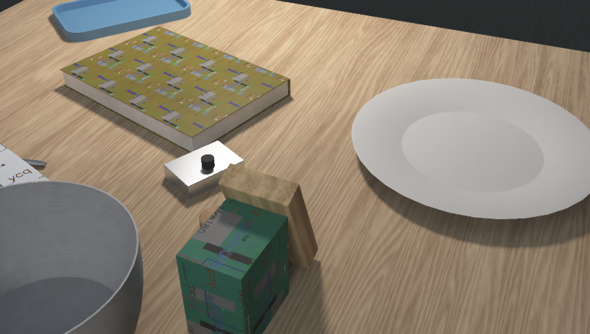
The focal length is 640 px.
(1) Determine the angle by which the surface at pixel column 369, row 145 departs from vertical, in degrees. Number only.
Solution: 77
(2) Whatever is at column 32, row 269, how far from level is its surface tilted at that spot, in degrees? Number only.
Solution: 65
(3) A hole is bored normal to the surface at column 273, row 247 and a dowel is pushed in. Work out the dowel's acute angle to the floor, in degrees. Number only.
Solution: 0
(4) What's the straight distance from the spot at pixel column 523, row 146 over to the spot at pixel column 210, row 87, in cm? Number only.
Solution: 35
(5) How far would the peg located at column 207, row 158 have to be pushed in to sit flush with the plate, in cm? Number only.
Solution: 1
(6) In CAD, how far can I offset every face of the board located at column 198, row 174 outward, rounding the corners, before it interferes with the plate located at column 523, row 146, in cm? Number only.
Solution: 11
